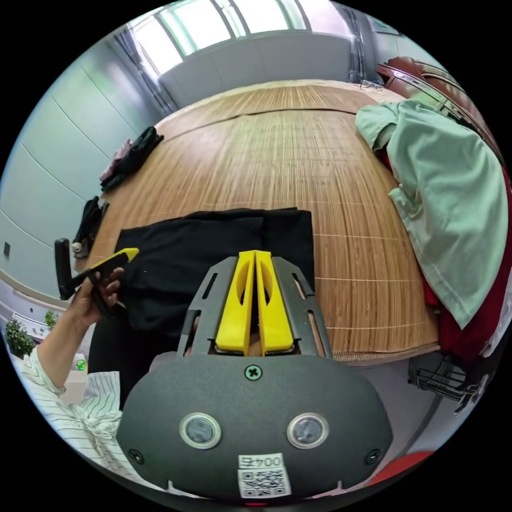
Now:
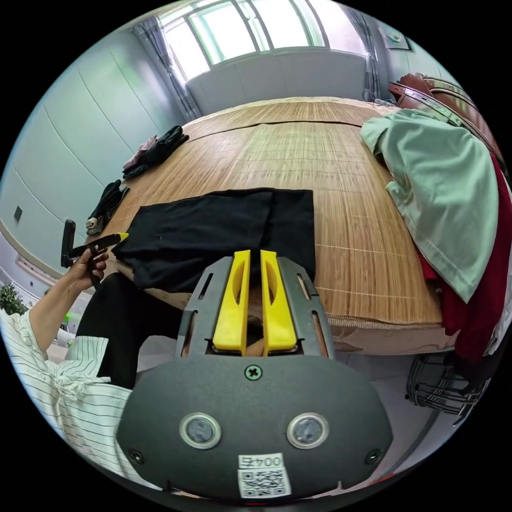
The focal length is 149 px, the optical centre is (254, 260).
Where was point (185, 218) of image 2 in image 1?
[169, 249]
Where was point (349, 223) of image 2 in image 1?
[351, 247]
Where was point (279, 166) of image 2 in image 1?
[266, 171]
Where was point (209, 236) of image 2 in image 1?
[198, 274]
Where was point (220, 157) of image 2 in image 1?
[198, 160]
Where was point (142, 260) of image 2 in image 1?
[133, 297]
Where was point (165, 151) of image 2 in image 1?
[139, 157]
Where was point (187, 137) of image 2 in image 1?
[162, 137]
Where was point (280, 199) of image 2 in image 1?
[272, 225]
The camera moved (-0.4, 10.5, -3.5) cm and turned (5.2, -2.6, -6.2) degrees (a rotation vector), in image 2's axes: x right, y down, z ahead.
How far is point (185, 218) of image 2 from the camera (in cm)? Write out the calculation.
Same point in image 1: (169, 249)
Lens distortion: too large to triangulate
Depth: about 41.3 cm
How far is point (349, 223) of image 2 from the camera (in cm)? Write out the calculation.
Same point in image 1: (351, 247)
Lens distortion: too large to triangulate
Depth: about 30.1 cm
